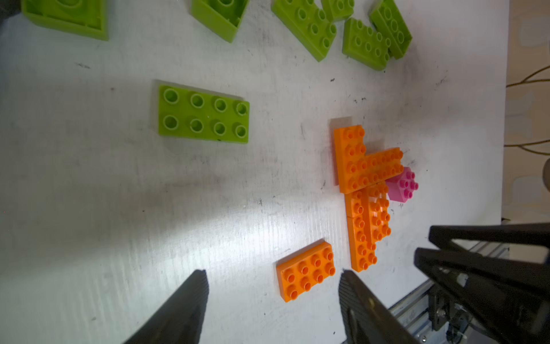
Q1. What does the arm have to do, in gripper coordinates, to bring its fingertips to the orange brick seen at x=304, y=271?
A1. 30 millimetres to the right; 77 millimetres down; 63 millimetres forward

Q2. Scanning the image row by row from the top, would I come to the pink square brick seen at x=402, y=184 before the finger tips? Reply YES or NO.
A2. YES

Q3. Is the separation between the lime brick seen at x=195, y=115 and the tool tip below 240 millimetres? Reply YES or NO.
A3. YES

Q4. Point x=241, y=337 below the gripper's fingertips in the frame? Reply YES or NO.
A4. YES

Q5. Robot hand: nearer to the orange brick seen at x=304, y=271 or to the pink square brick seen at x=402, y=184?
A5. the orange brick

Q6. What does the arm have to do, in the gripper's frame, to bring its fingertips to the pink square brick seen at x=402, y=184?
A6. 157 millimetres to the right; 31 millimetres down; 140 millimetres forward

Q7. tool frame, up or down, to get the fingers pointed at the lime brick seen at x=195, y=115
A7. up

